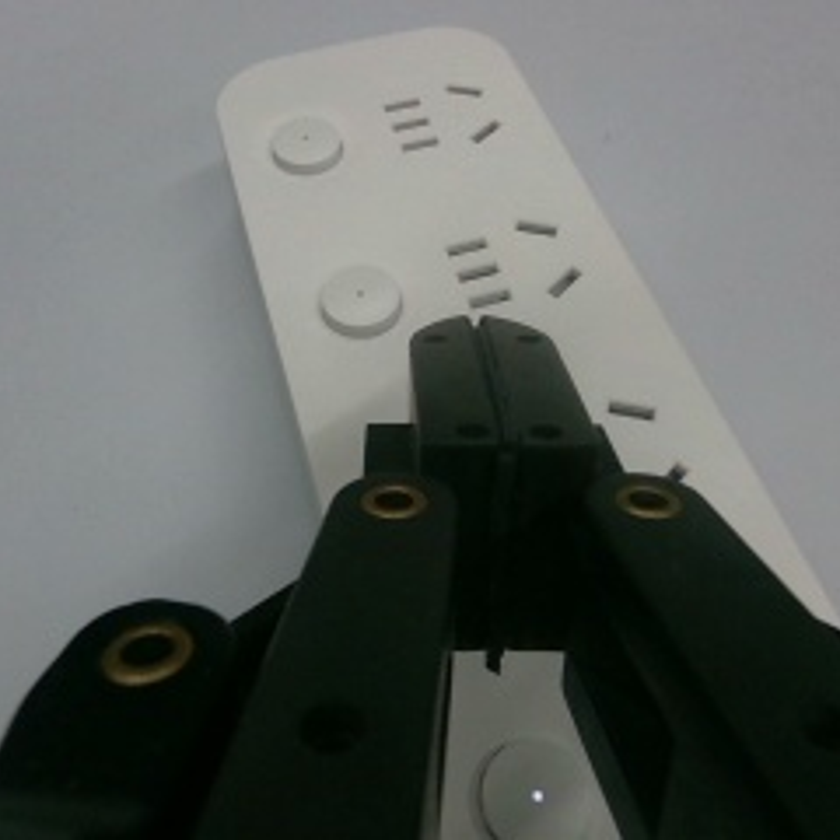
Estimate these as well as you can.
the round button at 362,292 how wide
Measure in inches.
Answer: 0.6 in
